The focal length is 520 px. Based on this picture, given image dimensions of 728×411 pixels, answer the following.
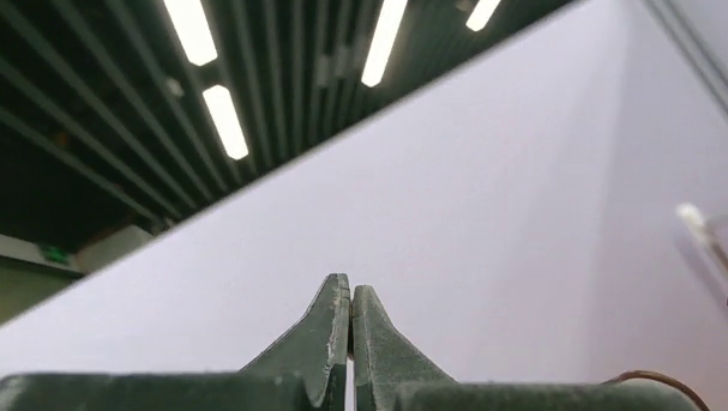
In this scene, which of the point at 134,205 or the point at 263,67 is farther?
the point at 134,205

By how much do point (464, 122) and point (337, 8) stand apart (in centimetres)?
227.6

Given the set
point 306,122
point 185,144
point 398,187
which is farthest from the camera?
point 306,122

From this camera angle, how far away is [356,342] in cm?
9.8

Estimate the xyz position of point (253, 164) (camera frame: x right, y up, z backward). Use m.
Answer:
(-0.855, 0.313, -4.012)

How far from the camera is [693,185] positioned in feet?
2.727

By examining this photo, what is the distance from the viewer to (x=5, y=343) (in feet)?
2.209

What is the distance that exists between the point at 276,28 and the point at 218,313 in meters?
2.270

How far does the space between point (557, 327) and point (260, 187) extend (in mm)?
483

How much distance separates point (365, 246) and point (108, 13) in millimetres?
1806

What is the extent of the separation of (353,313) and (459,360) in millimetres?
668

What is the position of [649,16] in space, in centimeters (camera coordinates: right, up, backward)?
(47.9, 31.8, -88.4)

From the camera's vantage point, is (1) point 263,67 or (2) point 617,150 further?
(1) point 263,67

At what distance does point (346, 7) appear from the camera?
288.8 centimetres

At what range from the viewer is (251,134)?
139.50 inches

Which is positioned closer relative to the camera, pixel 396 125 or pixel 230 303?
pixel 230 303

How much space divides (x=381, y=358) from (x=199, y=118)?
122.39 inches

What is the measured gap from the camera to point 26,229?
121.59 inches

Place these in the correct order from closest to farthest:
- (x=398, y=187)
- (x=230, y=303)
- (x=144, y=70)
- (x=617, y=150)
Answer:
(x=230, y=303), (x=398, y=187), (x=617, y=150), (x=144, y=70)

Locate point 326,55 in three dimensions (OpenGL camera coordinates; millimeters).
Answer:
(-231, 924, -3236)

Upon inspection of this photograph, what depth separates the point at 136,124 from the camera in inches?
107.35

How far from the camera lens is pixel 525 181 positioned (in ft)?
2.634

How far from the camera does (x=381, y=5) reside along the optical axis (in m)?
3.075
